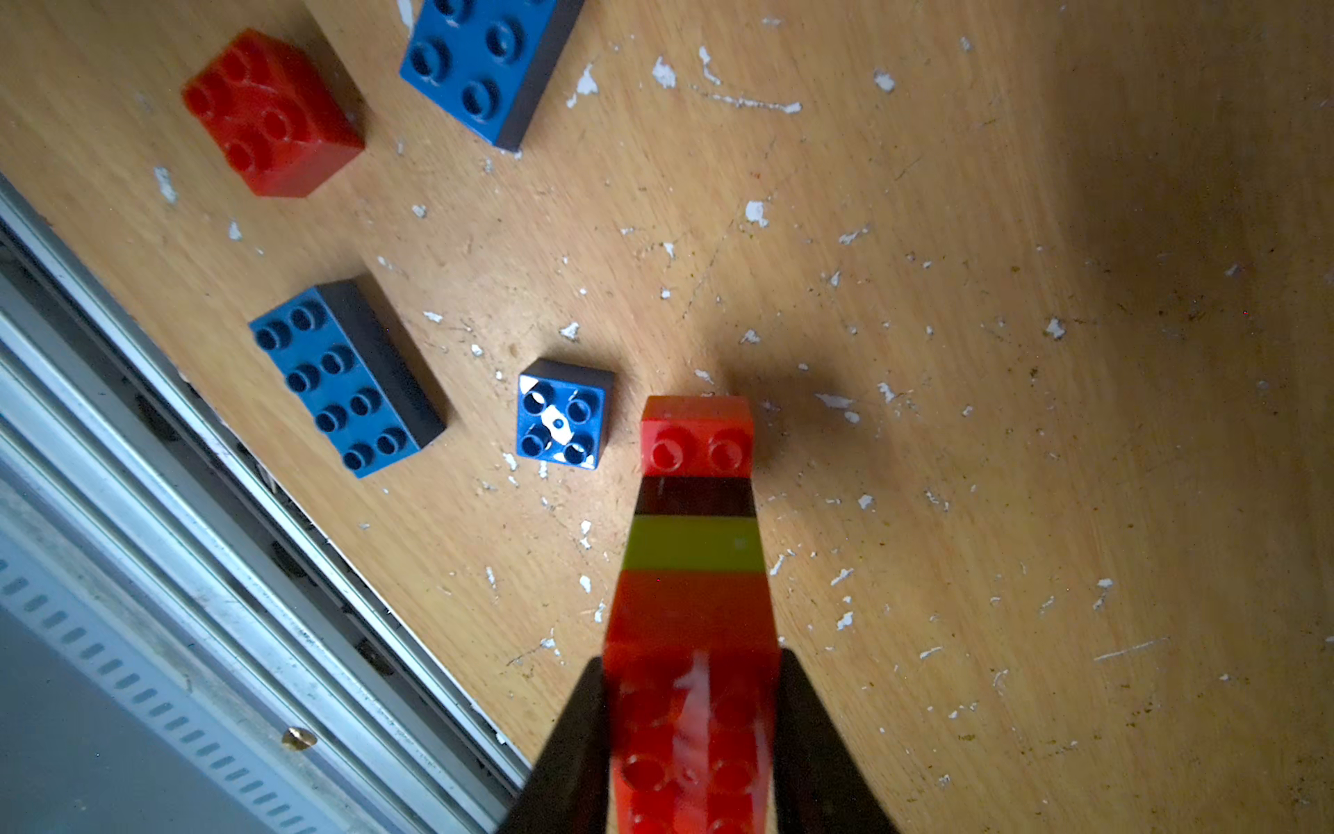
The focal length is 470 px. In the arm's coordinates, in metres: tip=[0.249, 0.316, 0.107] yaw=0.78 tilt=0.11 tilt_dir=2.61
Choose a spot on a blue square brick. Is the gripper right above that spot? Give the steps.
Blue square brick: at (562, 417)
Going straight down, the gripper lands at: (678, 680)
Gap right in the picture ≈ -0.045 m
Gap up in the picture ≈ 0.020 m
Picture right, in the arm's axes = (cos(yaw), sin(yaw)) = (cos(0.78), sin(0.78)) = (0.711, 0.703)
Picture up, in the arm's axes = (-sin(yaw), cos(yaw)) = (-0.703, 0.711)
Move = gap right × picture right + gap up × picture up = -0.045 × (0.711, 0.703) + 0.020 × (-0.703, 0.711) = (-0.046, -0.017) m
Goal = tip + move = (0.249, 0.316) + (-0.046, -0.017) = (0.203, 0.299) m
Length of the move = √((-0.046)² + (-0.017)²) = 0.049 m
Lined up (within 0.02 m)? 0.049 ≥ 0.02, so no
